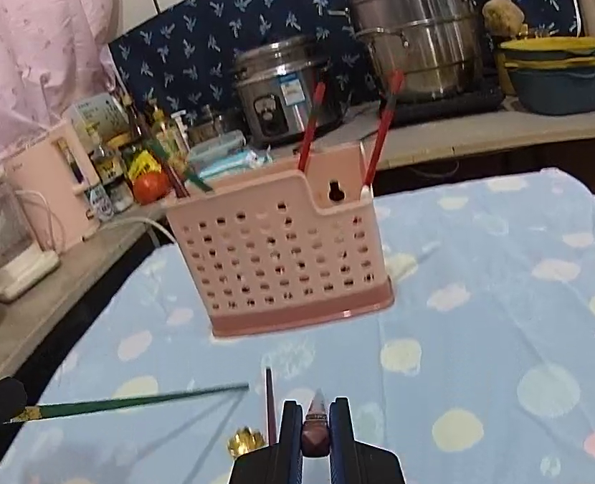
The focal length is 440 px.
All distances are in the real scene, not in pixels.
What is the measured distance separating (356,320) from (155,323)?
0.807ft

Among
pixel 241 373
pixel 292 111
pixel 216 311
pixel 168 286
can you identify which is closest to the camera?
pixel 241 373

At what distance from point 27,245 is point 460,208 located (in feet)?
2.535

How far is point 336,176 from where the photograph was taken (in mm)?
420

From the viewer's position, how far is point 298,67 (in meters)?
1.024

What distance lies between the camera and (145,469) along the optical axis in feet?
0.994

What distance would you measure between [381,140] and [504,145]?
1.372ft

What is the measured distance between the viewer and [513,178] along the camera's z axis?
1.947 ft

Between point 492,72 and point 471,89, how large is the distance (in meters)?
0.170

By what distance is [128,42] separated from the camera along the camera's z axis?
1.328 meters

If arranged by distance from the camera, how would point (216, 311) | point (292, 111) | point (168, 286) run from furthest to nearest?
point (292, 111) → point (168, 286) → point (216, 311)

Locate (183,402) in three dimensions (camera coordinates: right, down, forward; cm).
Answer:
(-10.2, 13.9, 36.5)

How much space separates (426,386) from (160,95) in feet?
4.587

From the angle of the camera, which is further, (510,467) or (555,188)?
(555,188)

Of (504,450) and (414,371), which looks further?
(414,371)

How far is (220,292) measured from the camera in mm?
420

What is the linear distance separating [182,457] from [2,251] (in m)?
0.796

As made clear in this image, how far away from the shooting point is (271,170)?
42.6 cm

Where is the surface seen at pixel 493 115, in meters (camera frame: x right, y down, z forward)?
(0.404, -0.276, 0.845)

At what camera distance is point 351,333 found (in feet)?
1.255

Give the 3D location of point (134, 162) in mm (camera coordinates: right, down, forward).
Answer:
(-463, -236, 1199)

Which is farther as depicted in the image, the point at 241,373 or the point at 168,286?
the point at 168,286

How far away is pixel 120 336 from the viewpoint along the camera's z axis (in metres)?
0.502
